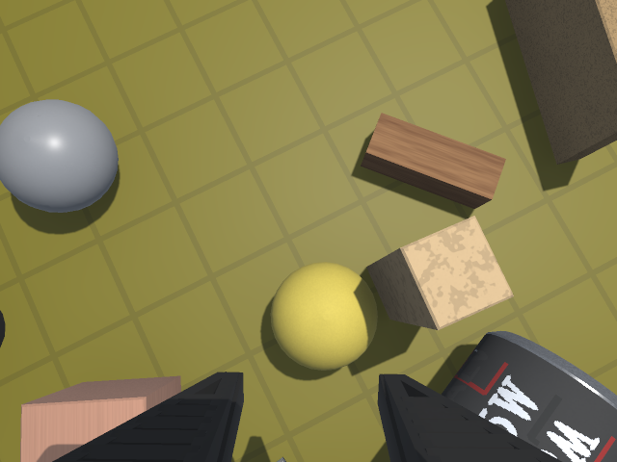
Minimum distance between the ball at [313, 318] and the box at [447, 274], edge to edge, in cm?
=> 0.6
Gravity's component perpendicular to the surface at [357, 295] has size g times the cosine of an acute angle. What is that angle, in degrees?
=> 43
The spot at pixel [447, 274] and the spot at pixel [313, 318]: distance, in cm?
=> 6.5
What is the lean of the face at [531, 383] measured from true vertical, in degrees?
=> 50
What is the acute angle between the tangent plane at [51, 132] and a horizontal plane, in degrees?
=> 23
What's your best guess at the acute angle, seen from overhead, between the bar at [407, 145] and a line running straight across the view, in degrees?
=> 21
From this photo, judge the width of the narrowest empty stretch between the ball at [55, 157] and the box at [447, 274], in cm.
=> 13.2
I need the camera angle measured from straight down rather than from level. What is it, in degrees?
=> 8
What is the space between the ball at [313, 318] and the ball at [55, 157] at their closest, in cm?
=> 9.6
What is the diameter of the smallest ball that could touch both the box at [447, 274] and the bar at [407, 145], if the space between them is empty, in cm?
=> 3.0
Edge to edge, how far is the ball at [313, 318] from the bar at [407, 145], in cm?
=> 5.6
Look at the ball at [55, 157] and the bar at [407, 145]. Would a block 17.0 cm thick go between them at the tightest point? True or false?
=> false
